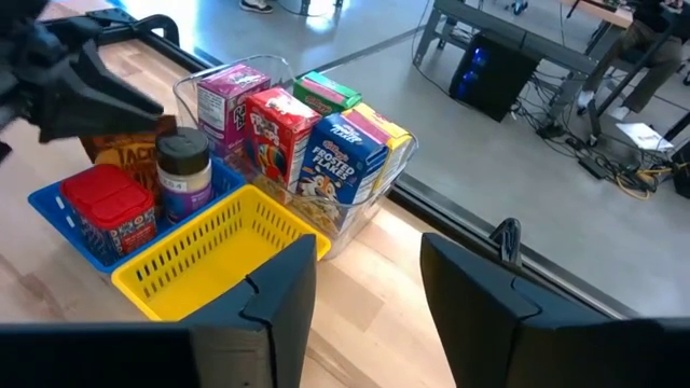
- Is the gripper currently to the right of the jar located at (183,164), so that it must move left?
[A] No [B] Yes
- B
- How far does the hand have to reach forward to get level with the jar located at (183,164)?
[A] 30 centimeters [B] 13 centimeters [C] 20 centimeters
- C
